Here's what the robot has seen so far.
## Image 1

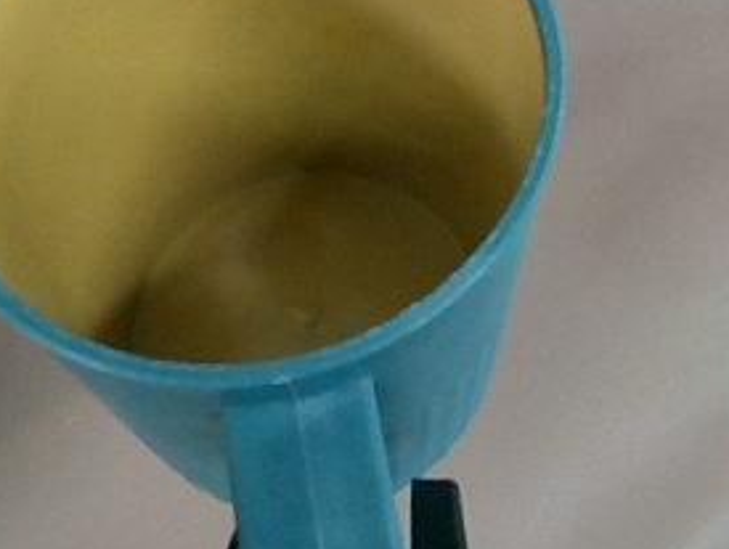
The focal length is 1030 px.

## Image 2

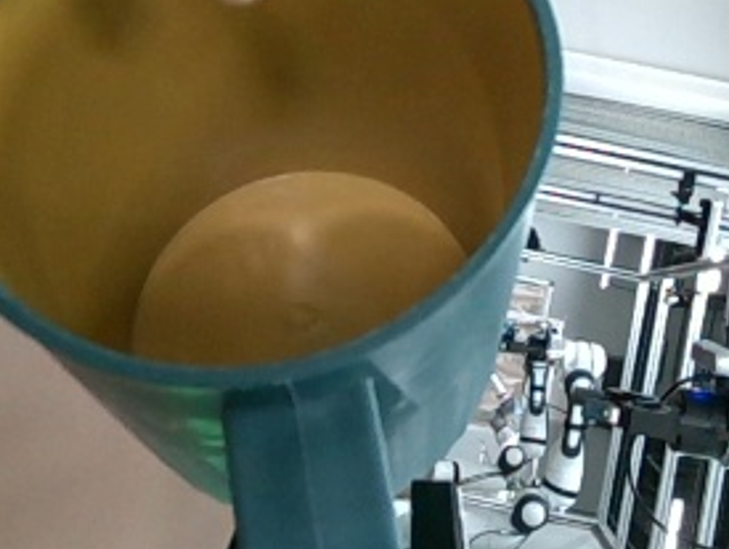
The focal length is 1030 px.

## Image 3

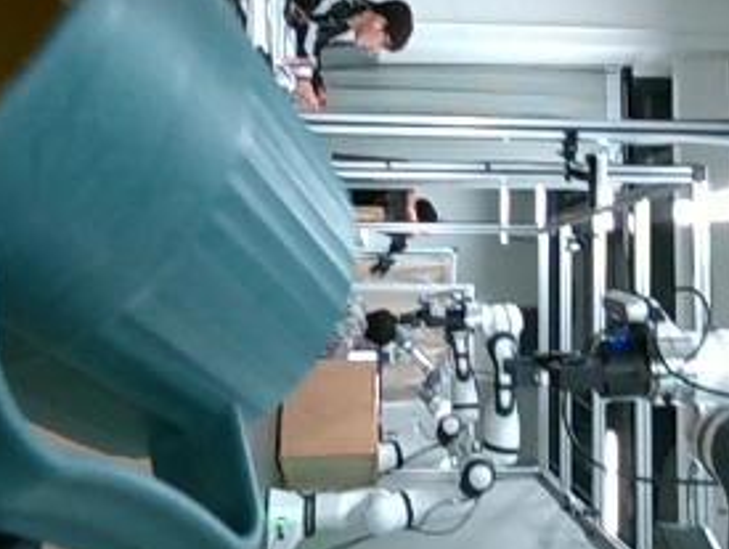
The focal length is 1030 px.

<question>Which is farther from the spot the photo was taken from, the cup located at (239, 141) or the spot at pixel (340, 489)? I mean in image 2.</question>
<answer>The cup located at (239, 141).</answer>
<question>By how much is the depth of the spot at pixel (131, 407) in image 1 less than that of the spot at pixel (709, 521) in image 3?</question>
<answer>121.4 centimetres.</answer>
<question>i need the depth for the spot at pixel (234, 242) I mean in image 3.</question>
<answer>14.3 centimetres.</answer>
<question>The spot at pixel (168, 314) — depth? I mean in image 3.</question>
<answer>14.1 centimetres.</answer>
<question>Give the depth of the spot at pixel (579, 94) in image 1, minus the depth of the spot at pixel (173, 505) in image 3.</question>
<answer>45.7 centimetres.</answer>
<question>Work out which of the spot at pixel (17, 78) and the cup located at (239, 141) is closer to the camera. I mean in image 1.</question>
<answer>The spot at pixel (17, 78).</answer>
